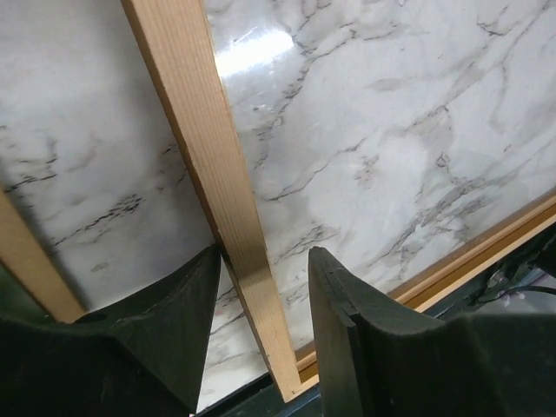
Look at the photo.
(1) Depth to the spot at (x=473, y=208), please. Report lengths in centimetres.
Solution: ~25.9 centimetres
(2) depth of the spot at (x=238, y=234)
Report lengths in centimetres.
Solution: ~13.4 centimetres
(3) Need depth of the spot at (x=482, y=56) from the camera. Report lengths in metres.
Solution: ~0.168 metres
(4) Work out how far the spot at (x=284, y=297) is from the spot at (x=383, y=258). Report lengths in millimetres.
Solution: ~78 millimetres
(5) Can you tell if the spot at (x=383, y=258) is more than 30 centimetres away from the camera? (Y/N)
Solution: N
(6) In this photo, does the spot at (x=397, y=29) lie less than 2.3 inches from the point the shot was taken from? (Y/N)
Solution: N
